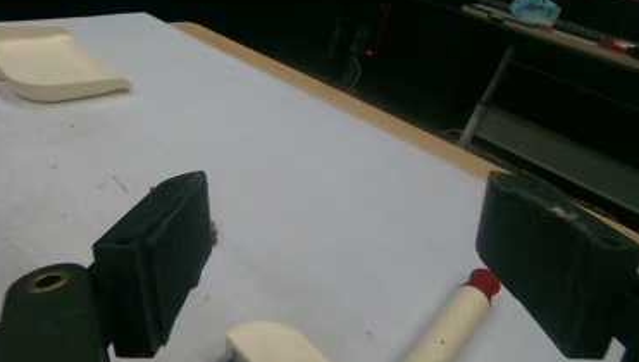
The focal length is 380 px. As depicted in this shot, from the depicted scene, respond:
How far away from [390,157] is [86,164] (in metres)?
0.29

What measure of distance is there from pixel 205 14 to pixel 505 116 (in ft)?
4.08

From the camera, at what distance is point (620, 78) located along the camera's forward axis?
0.91 meters

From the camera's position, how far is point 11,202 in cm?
25.1

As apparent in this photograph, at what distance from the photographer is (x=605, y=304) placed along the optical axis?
0.219ft

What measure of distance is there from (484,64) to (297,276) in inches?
62.59

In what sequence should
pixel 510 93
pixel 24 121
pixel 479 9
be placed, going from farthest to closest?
pixel 510 93 > pixel 479 9 > pixel 24 121

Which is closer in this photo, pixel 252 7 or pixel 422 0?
pixel 422 0

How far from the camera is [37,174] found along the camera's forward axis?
10.92 inches

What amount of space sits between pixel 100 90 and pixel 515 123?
158.4 cm

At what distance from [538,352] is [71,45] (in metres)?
0.58

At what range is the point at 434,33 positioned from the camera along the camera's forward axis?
1664 millimetres

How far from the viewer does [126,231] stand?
6.8 cm

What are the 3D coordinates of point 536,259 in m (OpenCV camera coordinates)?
(0.046, 0.016, 0.079)

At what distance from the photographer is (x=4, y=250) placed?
22.1 centimetres

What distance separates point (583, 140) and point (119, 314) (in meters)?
1.75

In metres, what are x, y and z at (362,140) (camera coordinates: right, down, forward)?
(0.050, -0.047, 0.433)

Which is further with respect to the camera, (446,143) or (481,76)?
(481,76)

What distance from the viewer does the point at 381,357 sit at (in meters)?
0.22

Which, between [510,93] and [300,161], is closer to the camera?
[300,161]

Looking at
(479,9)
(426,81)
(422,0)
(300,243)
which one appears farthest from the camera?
(426,81)

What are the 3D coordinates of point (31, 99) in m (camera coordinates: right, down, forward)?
(-0.274, -0.078, 0.350)

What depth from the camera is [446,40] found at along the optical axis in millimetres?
1639
